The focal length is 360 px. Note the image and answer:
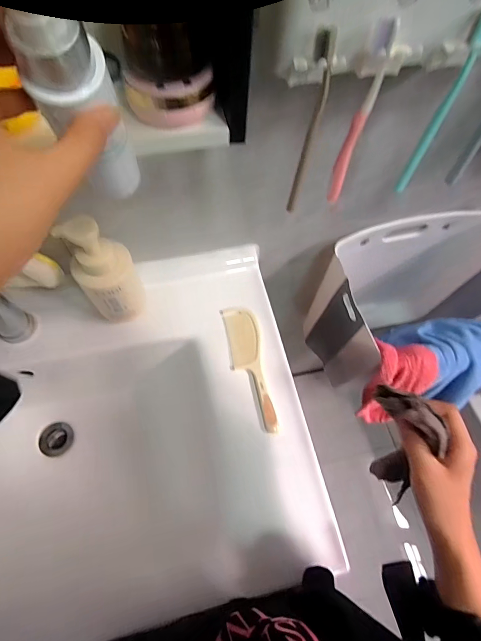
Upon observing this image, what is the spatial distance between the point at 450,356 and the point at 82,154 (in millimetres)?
584

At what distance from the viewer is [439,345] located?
0.578 metres

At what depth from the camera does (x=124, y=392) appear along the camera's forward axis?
2.074 feet

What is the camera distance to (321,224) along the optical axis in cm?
61.1

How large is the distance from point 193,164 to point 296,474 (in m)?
0.422

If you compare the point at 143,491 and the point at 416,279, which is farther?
the point at 416,279

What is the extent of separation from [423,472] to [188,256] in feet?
1.539

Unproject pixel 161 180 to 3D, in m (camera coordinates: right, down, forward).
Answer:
(-0.100, -0.178, 0.456)

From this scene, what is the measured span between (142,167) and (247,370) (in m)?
0.310

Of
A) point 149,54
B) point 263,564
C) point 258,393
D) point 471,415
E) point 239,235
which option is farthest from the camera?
point 471,415

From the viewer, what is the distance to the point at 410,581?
13.98 inches

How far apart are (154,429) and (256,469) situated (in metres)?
0.195

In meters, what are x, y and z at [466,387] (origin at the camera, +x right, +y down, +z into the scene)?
(0.373, 0.111, 0.595)

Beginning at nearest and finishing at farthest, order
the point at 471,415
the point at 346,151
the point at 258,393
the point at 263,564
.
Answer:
the point at 346,151, the point at 263,564, the point at 258,393, the point at 471,415

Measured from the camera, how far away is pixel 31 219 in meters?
0.161

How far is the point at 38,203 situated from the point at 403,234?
683 mm

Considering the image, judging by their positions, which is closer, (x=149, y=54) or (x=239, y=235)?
(x=149, y=54)

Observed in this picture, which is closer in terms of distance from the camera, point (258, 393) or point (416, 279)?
point (258, 393)

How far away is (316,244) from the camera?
66.0 centimetres

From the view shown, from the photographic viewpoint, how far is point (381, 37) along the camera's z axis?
0.280 meters

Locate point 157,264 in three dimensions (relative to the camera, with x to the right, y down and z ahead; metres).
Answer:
(-0.142, -0.095, 0.616)

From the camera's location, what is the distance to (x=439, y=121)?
356 millimetres

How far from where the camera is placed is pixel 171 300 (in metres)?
0.612
